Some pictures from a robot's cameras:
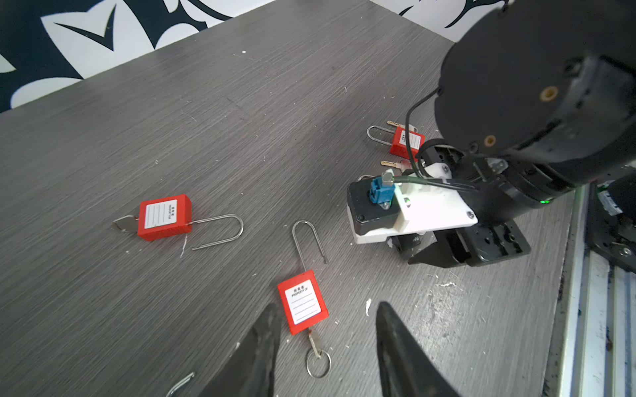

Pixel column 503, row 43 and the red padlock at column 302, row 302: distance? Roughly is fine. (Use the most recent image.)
About 22 cm.
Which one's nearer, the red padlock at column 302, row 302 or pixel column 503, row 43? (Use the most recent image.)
Pixel column 503, row 43.
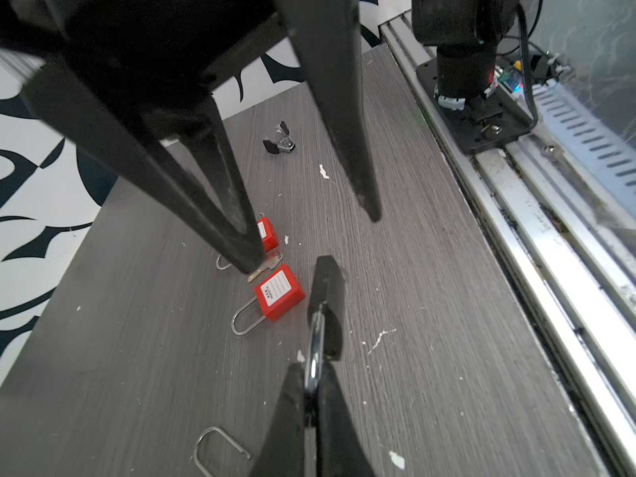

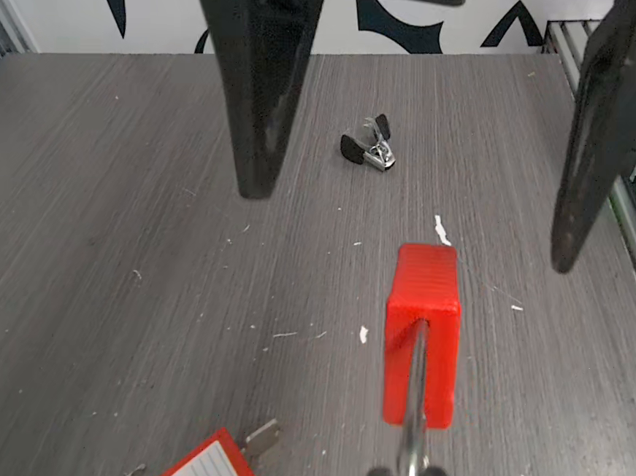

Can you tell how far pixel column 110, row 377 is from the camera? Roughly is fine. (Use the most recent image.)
About 37 cm.
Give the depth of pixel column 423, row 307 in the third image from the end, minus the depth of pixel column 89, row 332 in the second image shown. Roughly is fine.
-15 cm.
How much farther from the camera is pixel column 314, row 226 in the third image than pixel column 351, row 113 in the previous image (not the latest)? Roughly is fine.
36 cm.
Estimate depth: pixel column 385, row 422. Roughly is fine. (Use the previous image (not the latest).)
About 21 cm.
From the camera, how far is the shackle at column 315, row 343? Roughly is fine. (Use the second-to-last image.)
About 9 cm.
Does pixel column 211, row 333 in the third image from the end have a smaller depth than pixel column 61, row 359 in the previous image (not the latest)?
Yes.
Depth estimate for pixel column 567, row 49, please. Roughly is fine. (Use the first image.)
About 7 cm.
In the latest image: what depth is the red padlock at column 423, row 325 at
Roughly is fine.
About 12 cm.
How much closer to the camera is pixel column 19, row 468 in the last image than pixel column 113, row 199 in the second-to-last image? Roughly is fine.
28 cm.
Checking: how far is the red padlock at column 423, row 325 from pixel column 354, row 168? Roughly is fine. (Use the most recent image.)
About 36 cm.
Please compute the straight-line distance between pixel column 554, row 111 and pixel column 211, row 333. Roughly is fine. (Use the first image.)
About 28 cm.
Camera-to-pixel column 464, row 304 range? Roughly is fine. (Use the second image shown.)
About 24 cm.
